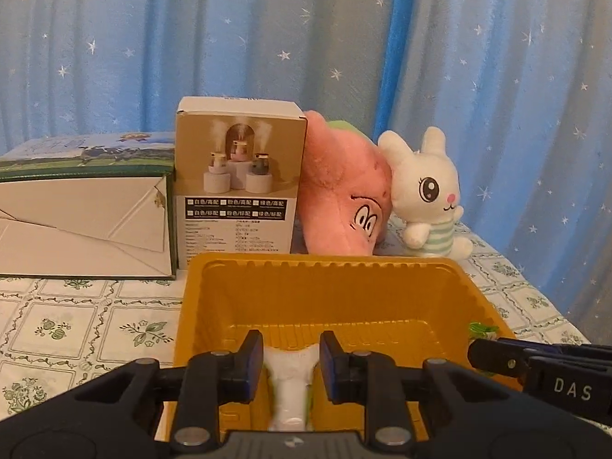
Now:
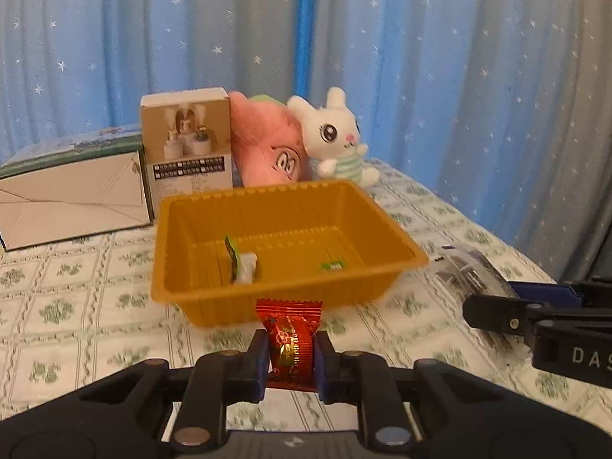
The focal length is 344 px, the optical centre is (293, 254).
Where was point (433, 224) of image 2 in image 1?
[528, 321]
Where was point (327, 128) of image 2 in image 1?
[428, 183]
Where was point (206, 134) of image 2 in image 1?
[266, 166]
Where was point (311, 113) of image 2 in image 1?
[409, 159]
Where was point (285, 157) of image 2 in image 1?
[365, 212]
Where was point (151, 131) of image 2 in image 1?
[189, 148]
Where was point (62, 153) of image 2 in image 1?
[63, 160]
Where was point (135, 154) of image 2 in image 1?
[161, 179]
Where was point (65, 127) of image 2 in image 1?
[87, 122]
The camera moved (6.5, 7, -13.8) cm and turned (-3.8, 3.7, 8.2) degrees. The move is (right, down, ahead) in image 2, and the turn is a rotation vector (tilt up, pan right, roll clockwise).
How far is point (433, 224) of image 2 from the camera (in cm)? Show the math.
Same point in image 1: (528, 321)
Lens distortion: too large to triangulate
Depth by eye ≈ 53.4 cm
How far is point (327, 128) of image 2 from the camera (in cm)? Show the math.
Same point in image 1: (428, 183)
Lens distortion: too large to triangulate
Depth by eye ≈ 51.7 cm
